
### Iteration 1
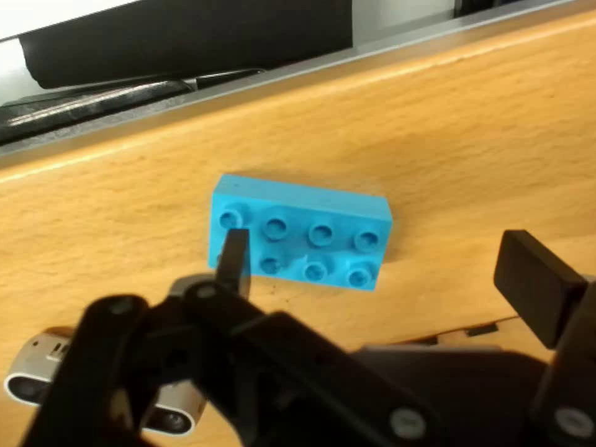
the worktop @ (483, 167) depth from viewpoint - 190 mm
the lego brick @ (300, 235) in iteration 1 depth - 180 mm

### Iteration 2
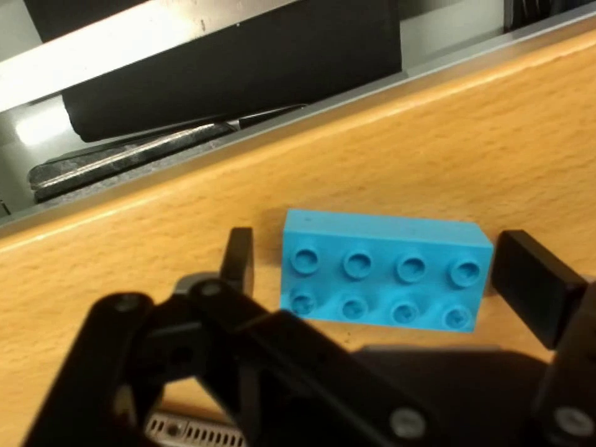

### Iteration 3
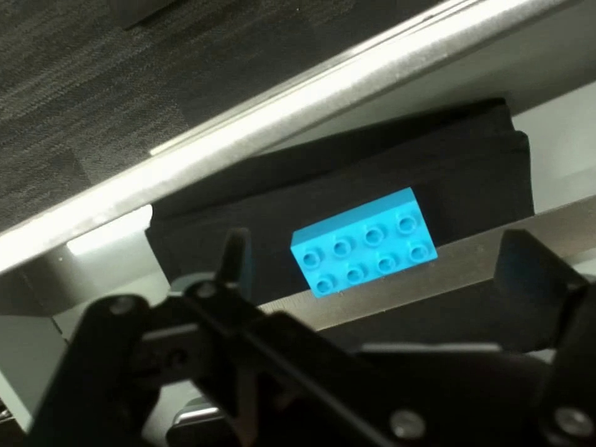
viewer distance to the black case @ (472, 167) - 244 mm
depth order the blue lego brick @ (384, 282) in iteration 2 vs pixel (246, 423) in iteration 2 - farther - the blue lego brick @ (384, 282) in iteration 2
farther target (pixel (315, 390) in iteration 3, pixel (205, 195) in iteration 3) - pixel (205, 195) in iteration 3
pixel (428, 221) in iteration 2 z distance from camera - 162 mm
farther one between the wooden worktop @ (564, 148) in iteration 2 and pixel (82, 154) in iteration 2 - pixel (82, 154) in iteration 2
